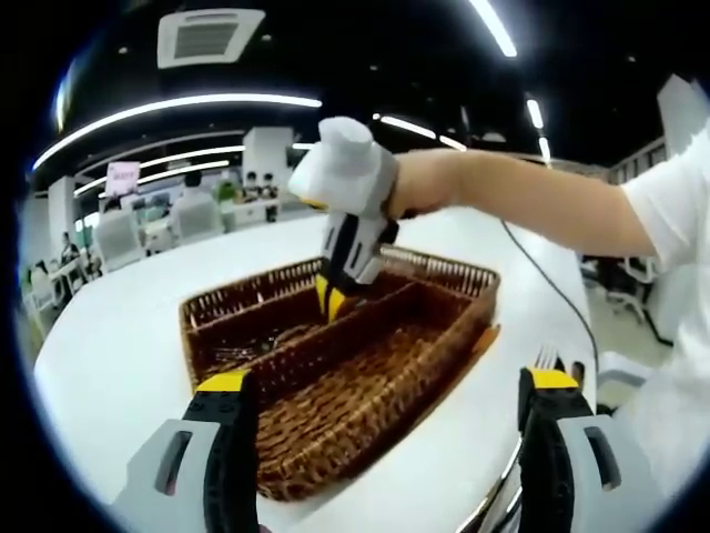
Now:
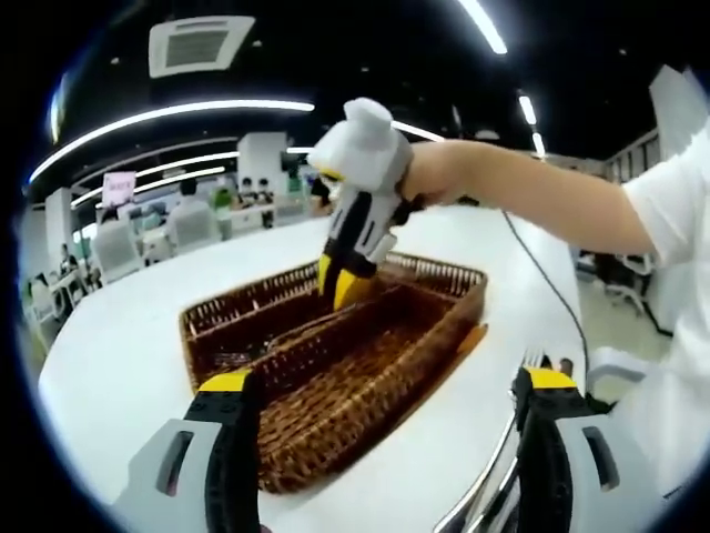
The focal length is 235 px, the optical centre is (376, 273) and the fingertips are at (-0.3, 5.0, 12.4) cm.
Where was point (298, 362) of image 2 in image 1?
[307, 359]
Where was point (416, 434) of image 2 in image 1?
[432, 436]
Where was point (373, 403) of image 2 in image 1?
[391, 405]
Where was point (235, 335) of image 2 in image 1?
[238, 329]
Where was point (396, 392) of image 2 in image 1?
[412, 393]
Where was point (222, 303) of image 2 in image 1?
[225, 295]
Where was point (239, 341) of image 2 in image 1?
[242, 335]
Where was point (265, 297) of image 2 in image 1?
[270, 289]
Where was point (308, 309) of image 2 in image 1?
[313, 306]
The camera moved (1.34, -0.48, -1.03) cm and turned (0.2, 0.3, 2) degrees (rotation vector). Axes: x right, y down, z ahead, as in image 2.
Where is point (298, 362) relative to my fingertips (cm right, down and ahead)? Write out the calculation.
Match in image 1: (307, 359)
Lens distortion: too large to triangulate
Estimated depth ≈ 18.9 cm
Right of the camera ≈ -6.9 cm
Down from the camera ≈ 7.9 cm
From the fingertips = (right, down, depth) − fingertips = (-6.9, 7.9, 18.9) − (-0.3, 5.0, 12.4) = (-6.6, 2.9, 6.5) cm
Would closing now pinch that exact spot? no
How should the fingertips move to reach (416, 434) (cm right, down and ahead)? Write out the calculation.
Match in image 1: (432, 436)
Lens distortion: too large to triangulate
Estimated depth ≈ 14.5 cm
Right of the camera ≈ 3.0 cm
Down from the camera ≈ 12.1 cm
From the fingertips = (right, down, depth) − fingertips = (3.0, 12.1, 14.5) − (-0.3, 5.0, 12.4) = (3.3, 7.1, 2.1) cm
Would closing now pinch that exact spot? no
